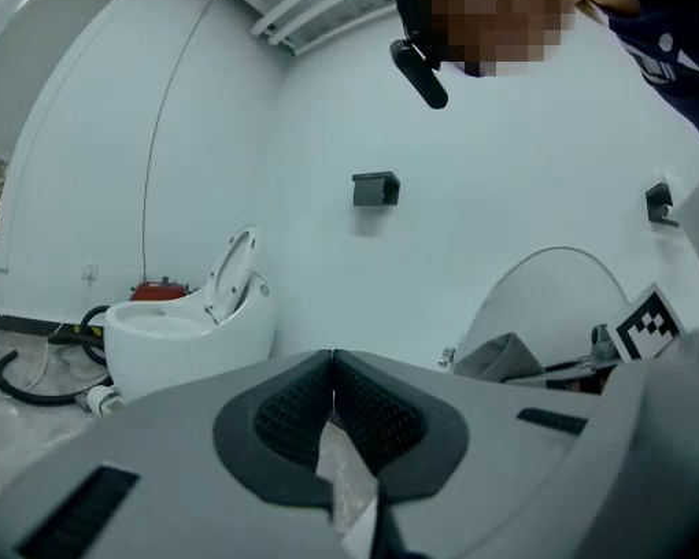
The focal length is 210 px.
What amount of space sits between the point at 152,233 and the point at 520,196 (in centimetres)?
191.5

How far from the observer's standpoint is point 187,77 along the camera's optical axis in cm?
80.0

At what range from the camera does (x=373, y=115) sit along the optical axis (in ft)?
2.993

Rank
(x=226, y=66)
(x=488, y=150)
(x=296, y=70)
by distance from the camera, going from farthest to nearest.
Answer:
(x=296, y=70)
(x=226, y=66)
(x=488, y=150)

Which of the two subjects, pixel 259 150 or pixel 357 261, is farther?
pixel 259 150

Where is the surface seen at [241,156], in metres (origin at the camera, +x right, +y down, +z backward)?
(-0.860, -0.968, -1.347)

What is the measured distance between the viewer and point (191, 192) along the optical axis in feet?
3.671

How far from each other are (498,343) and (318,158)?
4.044ft

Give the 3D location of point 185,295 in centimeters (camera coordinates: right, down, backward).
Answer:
(-93.6, 12.0, -100.3)

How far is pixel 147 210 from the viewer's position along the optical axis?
916 millimetres

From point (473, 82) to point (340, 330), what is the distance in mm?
1347

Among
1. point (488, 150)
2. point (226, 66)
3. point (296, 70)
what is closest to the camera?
point (488, 150)

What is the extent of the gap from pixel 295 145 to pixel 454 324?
4.624ft

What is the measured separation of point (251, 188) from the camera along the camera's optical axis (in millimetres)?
1479

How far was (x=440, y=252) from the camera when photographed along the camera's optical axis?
0.753 meters

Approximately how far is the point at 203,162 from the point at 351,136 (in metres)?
1.081

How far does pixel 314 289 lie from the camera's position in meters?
1.049

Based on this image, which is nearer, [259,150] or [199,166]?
[199,166]

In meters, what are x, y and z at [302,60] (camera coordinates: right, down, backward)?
(-0.424, -2.101, -1.317)

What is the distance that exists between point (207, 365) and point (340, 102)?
5.130 feet

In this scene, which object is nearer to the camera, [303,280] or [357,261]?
[357,261]

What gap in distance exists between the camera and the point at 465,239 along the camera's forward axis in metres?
0.708

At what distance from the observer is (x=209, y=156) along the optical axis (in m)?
1.146
